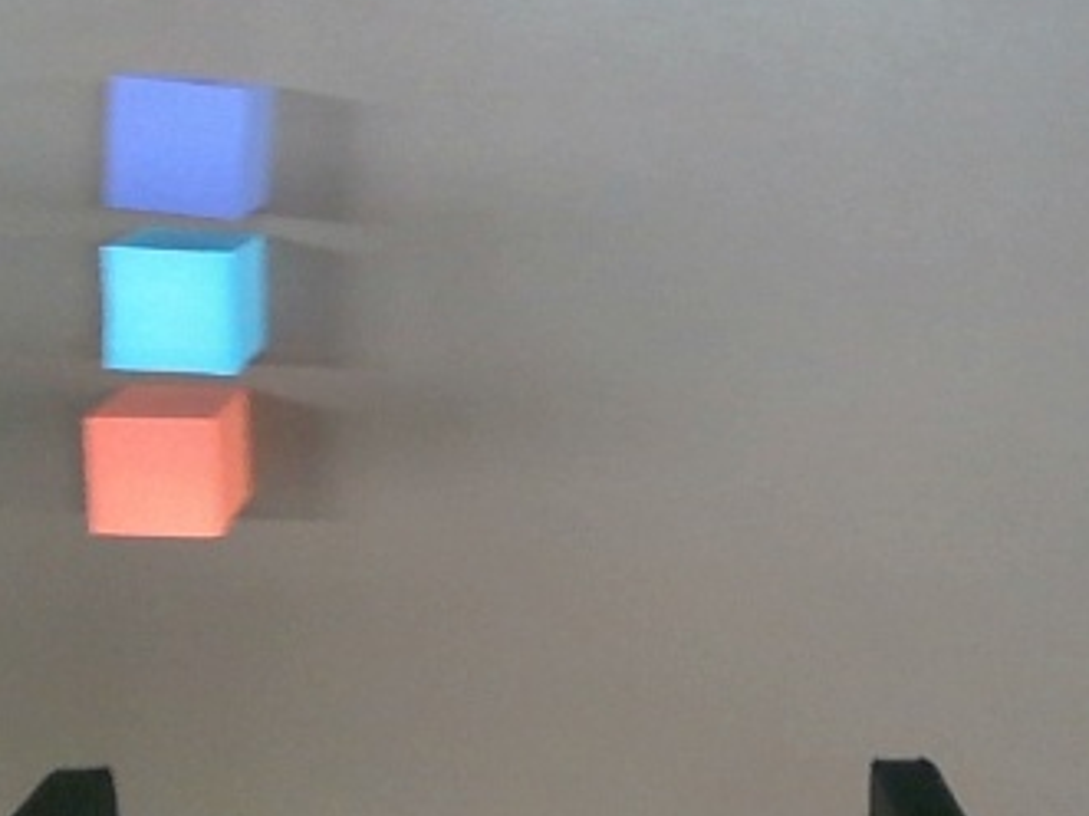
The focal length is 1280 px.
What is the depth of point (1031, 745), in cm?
71.4
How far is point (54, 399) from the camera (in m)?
0.663
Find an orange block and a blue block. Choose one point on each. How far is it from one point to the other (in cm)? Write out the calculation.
Orange block: pixel (166, 445), depth ≈ 60.5 cm
Blue block: pixel (182, 284), depth ≈ 58.1 cm
Gap across the image ≈ 7.8 cm
Depth gap = 60.5 - 58.1 = 2.4 cm
Distance = sqrt(gap across the image^2 + depth gap^2) = sqrt(7.8^2 + 2.4^2) = 8.2 cm
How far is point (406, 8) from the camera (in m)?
0.621
